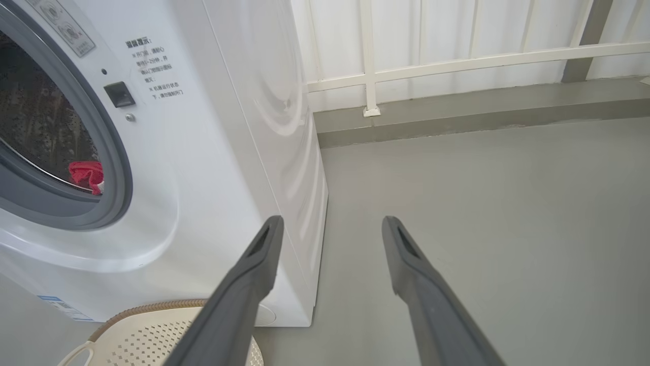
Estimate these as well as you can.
Of pixel x=64, y=303 and pixel x=109, y=264, the one nearer the lens is pixel x=109, y=264.
Of pixel x=482, y=317 and pixel x=340, y=108, the one nearer the lens is pixel x=482, y=317.
Of pixel x=151, y=153 and pixel x=137, y=298, the one nearer the lens is pixel x=151, y=153.
